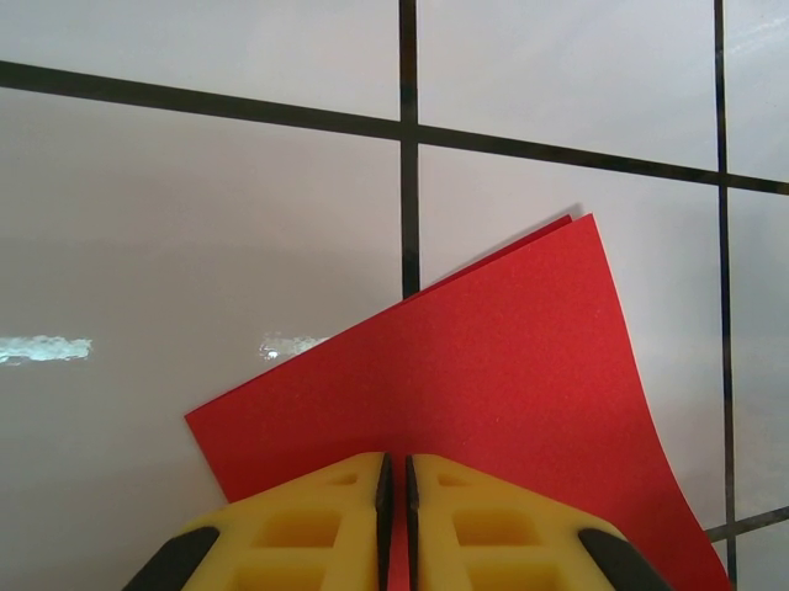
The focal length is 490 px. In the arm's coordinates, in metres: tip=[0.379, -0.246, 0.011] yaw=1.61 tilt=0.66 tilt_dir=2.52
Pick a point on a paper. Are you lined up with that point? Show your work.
Paper: at (518, 357)
Spot straight below the gripper: (395, 472)
Gap right in the picture ≈ 0.030 m
Gap up in the picture ≈ 0.022 m
Picture right, in the arm's axes = (cos(yaw), sin(yaw)) = (cos(1.61), sin(1.61)) = (-0.039, 0.999)
Picture up, in the arm's axes = (-sin(yaw), cos(yaw)) = (-0.999, -0.039)
Move = gap right × picture right + gap up × picture up = 0.030 × (-0.039, 0.999) + 0.022 × (-0.999, -0.039) = (-0.023, 0.029) m
Target = tip + move = (0.379, -0.246) + (-0.023, 0.029) = (0.356, -0.217) m
Distance to move = √((-0.023)² + 0.029²) = 0.037 m
Lined up (within 0.02 m)? 0.037 ≥ 0.02, so no
